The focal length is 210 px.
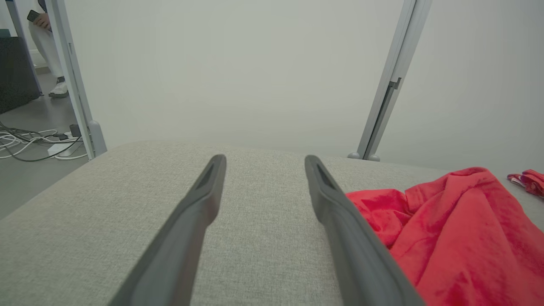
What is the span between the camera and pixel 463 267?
16.1cm

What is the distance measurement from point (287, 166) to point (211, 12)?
1.649 ft

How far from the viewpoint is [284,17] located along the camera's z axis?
569mm

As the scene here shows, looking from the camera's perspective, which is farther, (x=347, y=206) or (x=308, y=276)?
(x=308, y=276)

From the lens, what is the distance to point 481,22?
524 mm

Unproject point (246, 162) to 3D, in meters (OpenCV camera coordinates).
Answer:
(-0.044, 0.028, 0.376)

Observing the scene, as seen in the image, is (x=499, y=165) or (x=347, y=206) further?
(x=499, y=165)

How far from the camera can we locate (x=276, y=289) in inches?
7.22

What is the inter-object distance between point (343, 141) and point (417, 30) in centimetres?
37.6

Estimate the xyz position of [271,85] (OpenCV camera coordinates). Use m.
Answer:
(0.000, -0.196, 0.660)

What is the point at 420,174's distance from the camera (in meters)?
0.391

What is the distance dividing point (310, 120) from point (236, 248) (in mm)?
549

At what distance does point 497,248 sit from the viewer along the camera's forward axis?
0.585ft

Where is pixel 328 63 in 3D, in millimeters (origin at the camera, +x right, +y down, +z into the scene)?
(168, -248, 612)

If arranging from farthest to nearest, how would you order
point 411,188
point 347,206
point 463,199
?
point 411,188, point 463,199, point 347,206

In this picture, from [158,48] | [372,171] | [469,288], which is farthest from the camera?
[158,48]

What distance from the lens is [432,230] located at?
0.671 ft

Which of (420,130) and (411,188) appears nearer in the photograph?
(411,188)

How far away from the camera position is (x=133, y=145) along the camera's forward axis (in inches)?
16.89

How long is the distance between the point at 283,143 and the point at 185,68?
0.405 metres

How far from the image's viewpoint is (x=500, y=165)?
0.706 m

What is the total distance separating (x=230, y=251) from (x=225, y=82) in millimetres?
566

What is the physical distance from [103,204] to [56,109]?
192.8cm
